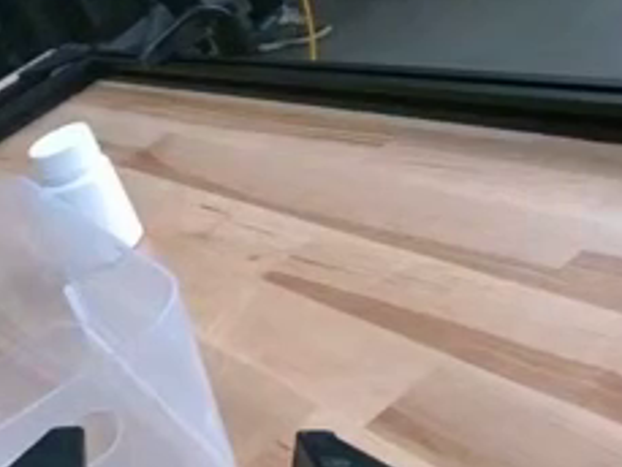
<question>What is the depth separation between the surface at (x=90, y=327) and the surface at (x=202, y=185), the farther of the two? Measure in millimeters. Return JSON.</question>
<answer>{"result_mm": 111}</answer>
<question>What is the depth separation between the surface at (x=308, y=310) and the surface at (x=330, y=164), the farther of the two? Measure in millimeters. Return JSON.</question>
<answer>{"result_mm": 111}</answer>
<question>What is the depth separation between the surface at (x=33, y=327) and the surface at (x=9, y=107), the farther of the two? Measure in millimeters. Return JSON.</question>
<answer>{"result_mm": 326}</answer>
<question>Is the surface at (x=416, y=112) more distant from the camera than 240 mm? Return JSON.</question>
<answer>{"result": true}</answer>
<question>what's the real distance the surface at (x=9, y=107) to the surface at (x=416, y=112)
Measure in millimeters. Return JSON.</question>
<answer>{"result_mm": 420}</answer>
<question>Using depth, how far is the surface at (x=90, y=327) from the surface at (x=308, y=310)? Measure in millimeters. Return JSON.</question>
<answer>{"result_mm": 110}</answer>
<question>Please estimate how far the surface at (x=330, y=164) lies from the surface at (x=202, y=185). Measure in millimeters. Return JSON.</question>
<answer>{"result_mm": 81}</answer>
